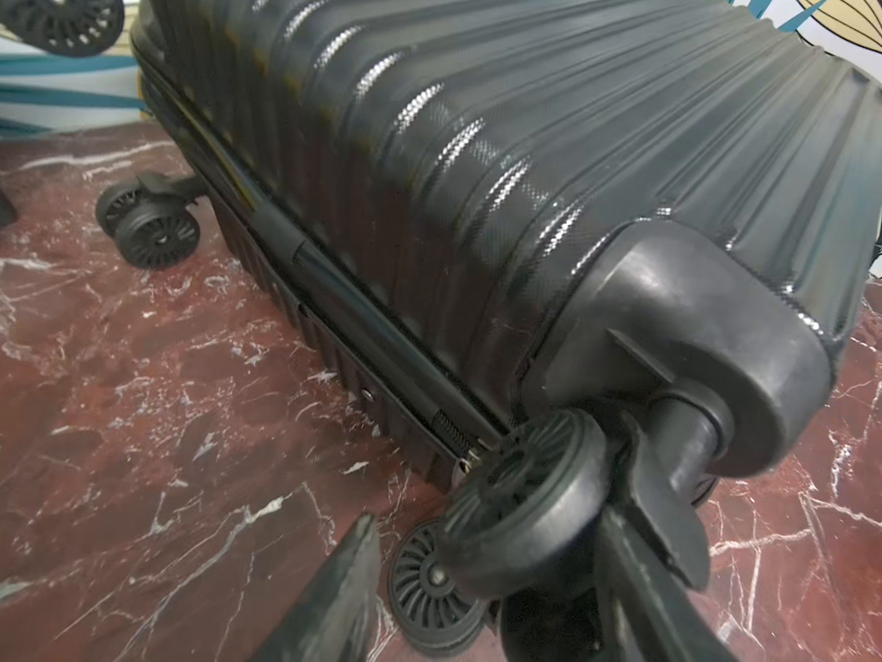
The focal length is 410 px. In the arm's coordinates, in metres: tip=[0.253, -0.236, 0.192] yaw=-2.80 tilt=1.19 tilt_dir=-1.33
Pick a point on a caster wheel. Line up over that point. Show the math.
Caster wheel: at (530, 512)
Where the gripper would land: (487, 525)
Error right in the image: about 0.007 m
Error up in the image: about 0.001 m
Image right, in the arm's axes = (cos(yaw), sin(yaw)) = (cos(-2.80), sin(-2.80)) = (-0.942, -0.335)
Image up, in the arm's axes = (-sin(yaw), cos(yaw)) = (0.335, -0.942)
Move = error right * image right + error up * image up = 0.007 * (-0.942, -0.335) + 0.001 * (0.335, -0.942) = (-0.006, -0.003) m
Target = tip + move = (0.253, -0.236) + (-0.006, -0.003) = (0.247, -0.239) m
Distance to move = sqrt((-0.006)^2 + (-0.003)^2) = 0.007 m
Lined up before moving (within 0.02 m)? 0.007 < 0.02, so yes
